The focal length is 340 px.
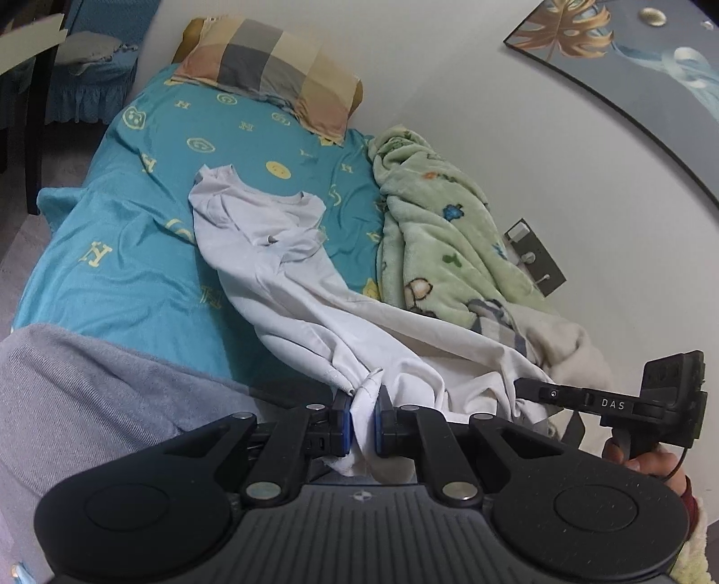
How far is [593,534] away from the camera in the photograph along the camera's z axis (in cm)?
4.1

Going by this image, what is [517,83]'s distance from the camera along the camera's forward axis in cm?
100.3

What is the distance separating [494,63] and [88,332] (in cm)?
163.6

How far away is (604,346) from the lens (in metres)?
0.779

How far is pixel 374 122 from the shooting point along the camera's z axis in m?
1.560

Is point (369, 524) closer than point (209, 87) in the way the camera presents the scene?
Yes

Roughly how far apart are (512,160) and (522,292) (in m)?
0.647

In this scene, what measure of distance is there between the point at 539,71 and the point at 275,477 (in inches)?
58.03

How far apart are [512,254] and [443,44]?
1.169m

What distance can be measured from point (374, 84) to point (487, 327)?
1409 millimetres

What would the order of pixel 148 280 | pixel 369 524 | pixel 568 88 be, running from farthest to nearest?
pixel 568 88
pixel 148 280
pixel 369 524

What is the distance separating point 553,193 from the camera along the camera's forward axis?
92.6 centimetres

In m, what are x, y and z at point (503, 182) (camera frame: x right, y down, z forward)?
(0.506, -0.477, 1.078)

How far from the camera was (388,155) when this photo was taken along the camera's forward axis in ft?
3.555

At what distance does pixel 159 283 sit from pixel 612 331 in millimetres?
1058

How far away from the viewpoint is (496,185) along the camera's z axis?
1.102 meters

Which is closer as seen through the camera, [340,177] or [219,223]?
[219,223]

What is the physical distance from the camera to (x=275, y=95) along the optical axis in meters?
1.018

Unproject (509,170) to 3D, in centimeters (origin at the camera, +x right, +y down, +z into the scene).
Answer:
(52.7, -51.9, 105.7)

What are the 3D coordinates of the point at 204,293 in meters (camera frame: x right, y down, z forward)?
(-0.229, -0.031, 0.449)

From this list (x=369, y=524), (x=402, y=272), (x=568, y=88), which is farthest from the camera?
(x=568, y=88)

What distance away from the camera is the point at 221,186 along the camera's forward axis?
1.749ft

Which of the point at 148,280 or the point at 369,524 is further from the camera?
the point at 148,280
